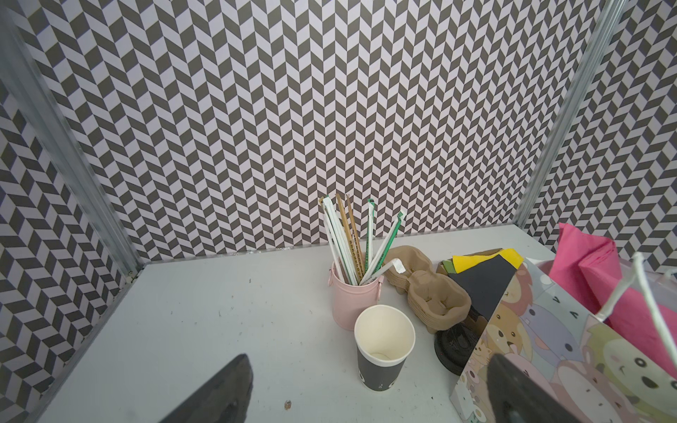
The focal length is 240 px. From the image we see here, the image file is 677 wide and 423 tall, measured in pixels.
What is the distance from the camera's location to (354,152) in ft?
2.009

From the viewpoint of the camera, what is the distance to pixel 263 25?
1.465ft

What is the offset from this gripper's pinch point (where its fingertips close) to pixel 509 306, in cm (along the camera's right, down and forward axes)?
(16.0, 2.5, 16.5)

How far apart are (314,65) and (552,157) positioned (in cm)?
79.0

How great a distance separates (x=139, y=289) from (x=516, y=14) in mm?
1041

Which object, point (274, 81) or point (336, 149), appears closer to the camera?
point (274, 81)

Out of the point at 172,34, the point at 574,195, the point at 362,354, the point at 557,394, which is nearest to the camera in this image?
the point at 557,394

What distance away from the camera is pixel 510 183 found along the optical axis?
817 millimetres

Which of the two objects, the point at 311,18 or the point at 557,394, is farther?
the point at 311,18

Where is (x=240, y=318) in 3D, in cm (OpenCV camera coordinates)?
(-24.7, 16.4, 46.9)

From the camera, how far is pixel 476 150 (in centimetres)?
71.2

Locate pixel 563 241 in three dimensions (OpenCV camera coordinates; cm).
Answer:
(19.6, 0.8, 23.2)

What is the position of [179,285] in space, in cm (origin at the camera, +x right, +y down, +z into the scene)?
(-41.5, 11.5, 52.7)

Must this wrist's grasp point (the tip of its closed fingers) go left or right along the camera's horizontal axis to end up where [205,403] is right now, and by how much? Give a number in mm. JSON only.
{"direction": "left", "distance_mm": 43}

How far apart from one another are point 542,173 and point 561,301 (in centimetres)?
79.3

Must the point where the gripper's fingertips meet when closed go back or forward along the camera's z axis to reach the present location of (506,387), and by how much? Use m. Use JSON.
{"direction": "back", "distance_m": 0.017}

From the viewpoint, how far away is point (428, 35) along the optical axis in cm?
53.3

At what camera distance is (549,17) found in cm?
58.2

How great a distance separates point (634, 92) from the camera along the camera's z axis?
59.7cm

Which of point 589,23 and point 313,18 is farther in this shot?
point 589,23

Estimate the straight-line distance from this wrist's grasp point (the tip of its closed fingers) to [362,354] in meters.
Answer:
0.260

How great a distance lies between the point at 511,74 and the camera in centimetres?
62.9

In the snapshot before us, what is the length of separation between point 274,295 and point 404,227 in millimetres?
440

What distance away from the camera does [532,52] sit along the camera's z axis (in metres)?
0.614

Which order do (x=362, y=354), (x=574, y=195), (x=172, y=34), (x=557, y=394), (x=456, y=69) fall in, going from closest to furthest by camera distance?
(x=557, y=394), (x=362, y=354), (x=172, y=34), (x=456, y=69), (x=574, y=195)

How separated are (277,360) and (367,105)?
544mm

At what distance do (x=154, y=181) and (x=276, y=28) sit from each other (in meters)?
0.405
